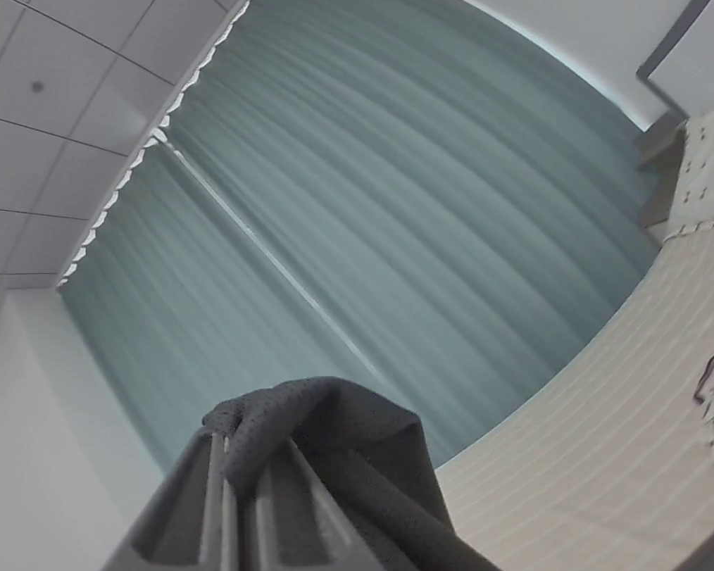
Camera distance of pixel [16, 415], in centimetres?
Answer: 172.1cm
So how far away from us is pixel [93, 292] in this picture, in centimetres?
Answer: 223.6cm
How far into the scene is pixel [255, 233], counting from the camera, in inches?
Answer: 76.2in
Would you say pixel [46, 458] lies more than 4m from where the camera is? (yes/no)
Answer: no
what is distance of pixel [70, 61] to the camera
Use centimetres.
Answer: 122.9cm
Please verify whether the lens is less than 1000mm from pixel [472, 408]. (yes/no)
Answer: no
